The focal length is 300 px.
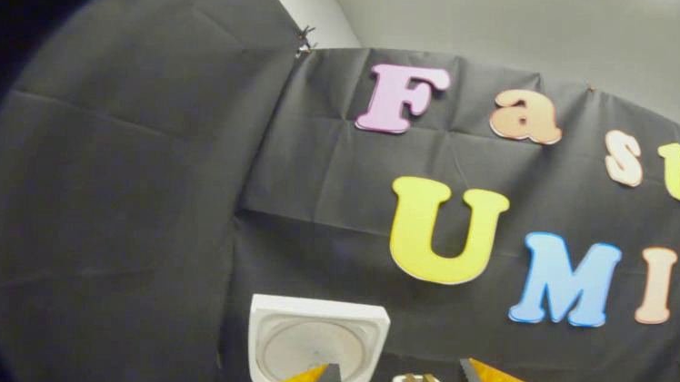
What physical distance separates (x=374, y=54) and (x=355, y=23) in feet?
6.575

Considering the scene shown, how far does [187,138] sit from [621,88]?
3.272 meters

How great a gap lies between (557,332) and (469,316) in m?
0.320

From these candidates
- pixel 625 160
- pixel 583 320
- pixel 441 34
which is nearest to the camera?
pixel 583 320

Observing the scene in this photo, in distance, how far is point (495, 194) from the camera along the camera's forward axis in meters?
0.803

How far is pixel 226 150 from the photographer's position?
95.1 cm

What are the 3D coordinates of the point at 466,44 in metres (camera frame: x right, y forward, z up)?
(1.122, 2.356, 1.729)

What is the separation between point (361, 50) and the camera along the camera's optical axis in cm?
119.1

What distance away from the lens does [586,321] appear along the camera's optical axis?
1.918 feet

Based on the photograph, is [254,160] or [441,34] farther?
[441,34]

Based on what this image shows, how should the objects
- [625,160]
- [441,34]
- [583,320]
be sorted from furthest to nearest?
[441,34]
[625,160]
[583,320]

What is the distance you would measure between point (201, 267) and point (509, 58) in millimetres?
3089

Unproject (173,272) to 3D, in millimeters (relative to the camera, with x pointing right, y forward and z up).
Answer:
(-517, 742, -245)

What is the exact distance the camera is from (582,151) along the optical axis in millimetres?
734

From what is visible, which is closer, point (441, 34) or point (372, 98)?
point (372, 98)

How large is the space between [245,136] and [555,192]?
109.5 centimetres

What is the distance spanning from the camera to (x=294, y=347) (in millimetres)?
477

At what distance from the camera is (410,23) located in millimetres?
2373

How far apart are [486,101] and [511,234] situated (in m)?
0.557

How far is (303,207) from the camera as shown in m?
0.974

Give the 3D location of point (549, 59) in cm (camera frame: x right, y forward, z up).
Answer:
(183.4, 197.3, 155.9)

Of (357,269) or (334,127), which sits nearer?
(357,269)

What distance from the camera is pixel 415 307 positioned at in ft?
2.590
